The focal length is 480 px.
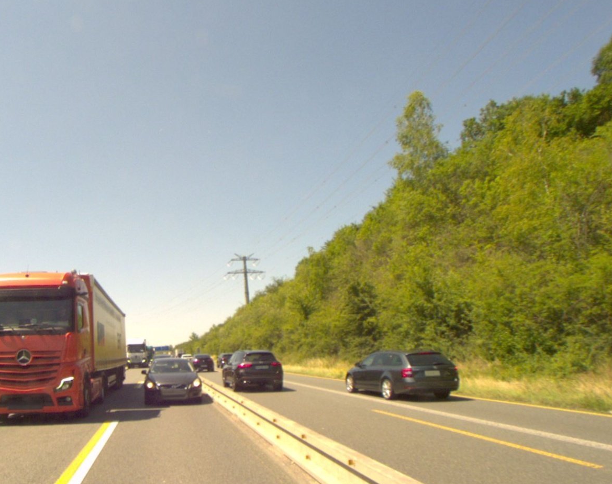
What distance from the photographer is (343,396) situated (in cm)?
1687

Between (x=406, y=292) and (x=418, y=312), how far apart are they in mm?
4473

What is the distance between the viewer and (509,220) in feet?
80.3

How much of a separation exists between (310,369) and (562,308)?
17.4m

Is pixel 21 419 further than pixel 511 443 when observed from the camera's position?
Yes

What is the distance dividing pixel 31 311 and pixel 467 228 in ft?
86.7

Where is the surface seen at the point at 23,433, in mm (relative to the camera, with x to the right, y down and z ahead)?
(-6103, 4021, 8732)

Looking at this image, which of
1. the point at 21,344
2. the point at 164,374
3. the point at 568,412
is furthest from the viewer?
the point at 164,374

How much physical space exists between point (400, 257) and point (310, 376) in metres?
11.0

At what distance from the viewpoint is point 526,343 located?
19.0 meters

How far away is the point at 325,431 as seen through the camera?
9.72 metres

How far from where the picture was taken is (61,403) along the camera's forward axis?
943cm

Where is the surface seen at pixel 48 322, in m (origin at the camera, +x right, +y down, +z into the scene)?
(-6.83, 1.93, 11.47)

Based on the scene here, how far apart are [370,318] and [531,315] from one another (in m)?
12.9

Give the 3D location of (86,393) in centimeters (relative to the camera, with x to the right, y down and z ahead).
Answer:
(-545, 365, 1069)

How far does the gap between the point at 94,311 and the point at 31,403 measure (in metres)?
4.18

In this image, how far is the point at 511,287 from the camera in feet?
71.9

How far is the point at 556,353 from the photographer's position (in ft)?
60.4

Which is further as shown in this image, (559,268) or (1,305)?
(559,268)

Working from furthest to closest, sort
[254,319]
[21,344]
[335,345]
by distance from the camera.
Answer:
[254,319], [335,345], [21,344]

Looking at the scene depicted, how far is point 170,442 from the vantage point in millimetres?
8080

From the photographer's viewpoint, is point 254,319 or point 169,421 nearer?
point 169,421

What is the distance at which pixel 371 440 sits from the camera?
8843 millimetres
